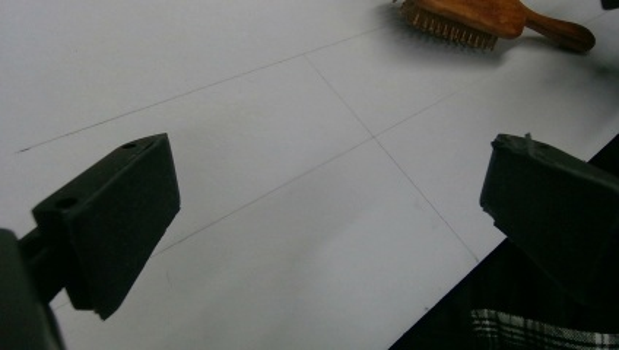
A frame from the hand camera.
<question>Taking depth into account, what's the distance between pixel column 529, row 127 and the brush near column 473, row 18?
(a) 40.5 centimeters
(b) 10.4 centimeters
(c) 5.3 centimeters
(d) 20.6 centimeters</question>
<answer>b</answer>
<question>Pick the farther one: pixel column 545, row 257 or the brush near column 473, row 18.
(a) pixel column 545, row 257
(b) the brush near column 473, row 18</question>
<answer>b</answer>
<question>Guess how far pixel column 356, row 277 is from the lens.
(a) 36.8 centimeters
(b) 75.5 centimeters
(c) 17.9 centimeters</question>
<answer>c</answer>
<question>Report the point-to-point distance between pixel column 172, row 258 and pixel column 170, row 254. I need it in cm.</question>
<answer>0.3 centimeters</answer>
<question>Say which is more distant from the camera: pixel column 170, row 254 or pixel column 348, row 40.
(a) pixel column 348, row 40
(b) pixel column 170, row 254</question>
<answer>a</answer>
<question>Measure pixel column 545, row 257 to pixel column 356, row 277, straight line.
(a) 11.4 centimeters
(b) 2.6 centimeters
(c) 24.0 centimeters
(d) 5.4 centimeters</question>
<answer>a</answer>
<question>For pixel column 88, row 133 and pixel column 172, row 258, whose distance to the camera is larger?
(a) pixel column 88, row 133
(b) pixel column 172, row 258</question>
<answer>a</answer>
